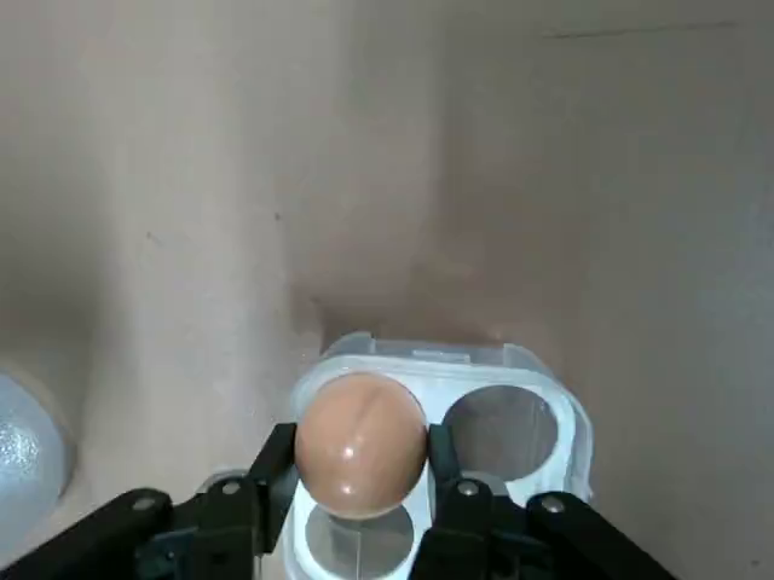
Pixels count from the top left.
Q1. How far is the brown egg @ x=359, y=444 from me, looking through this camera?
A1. 12.9 cm.

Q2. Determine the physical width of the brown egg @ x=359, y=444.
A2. 3.8 cm.

